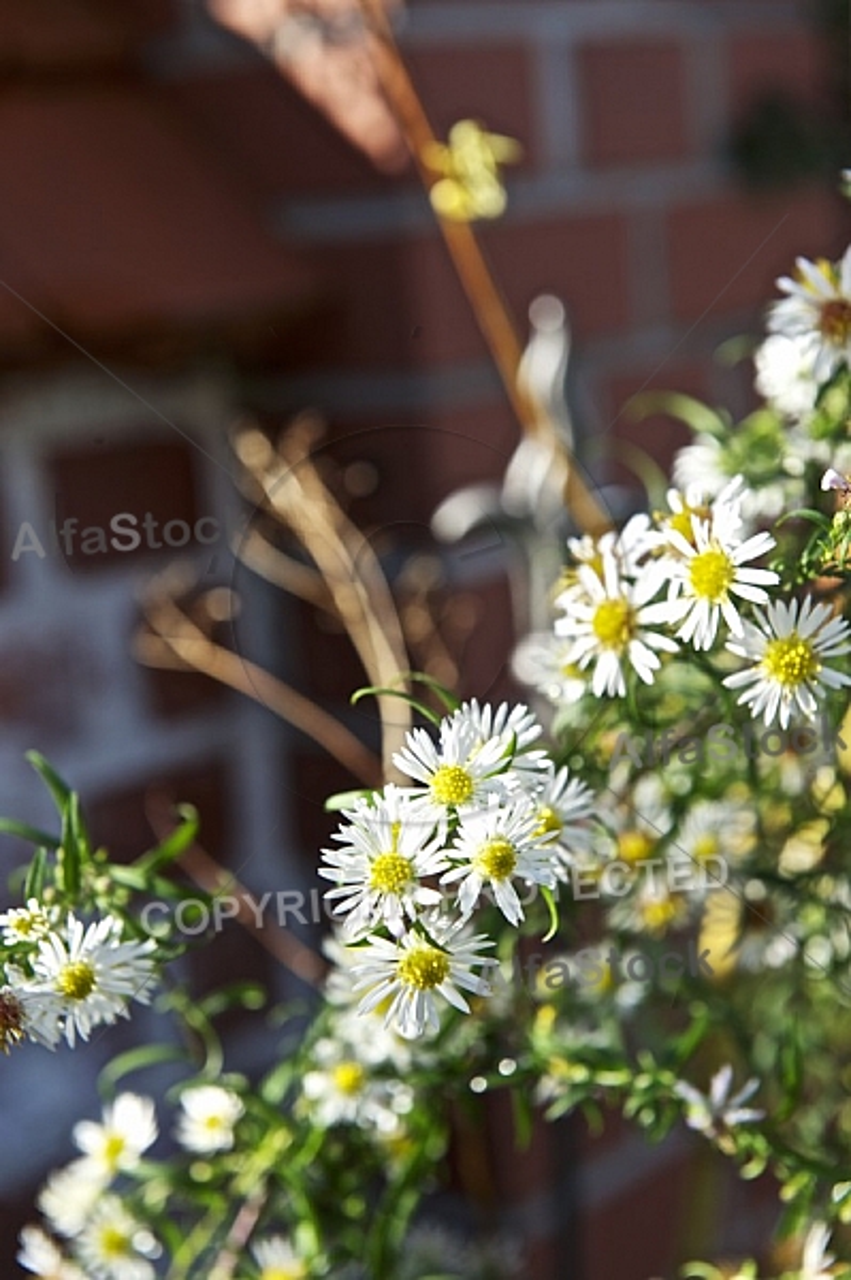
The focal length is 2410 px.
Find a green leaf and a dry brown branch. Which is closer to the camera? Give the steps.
Green leaf: at (71, 848), depth ≈ 29.7 cm
Dry brown branch: at (333, 560), depth ≈ 44.6 cm
Compare the depths: 29.7 < 44.6
Closer to the camera: green leaf
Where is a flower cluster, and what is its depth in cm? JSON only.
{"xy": [448, 856], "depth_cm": 26.7}
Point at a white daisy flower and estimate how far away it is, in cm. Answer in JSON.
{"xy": [382, 862], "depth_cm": 26.9}
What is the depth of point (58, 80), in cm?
48.6
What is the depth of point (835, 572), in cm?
28.1
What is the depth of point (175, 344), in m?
0.49
